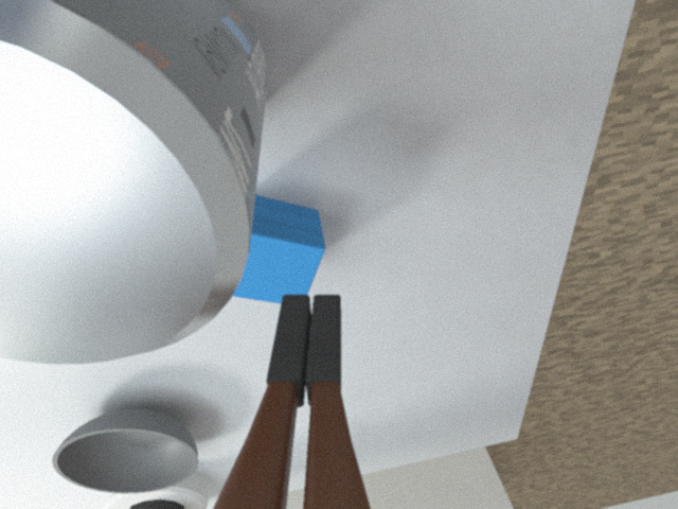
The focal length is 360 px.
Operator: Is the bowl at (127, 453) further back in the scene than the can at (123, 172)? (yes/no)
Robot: yes
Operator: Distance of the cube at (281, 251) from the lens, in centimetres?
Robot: 16 cm
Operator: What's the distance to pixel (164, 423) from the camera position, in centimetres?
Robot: 26 cm
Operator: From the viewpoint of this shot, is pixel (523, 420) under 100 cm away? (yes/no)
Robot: no
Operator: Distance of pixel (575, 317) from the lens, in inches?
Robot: 68 in
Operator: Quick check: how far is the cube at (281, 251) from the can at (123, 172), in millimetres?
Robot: 124 mm
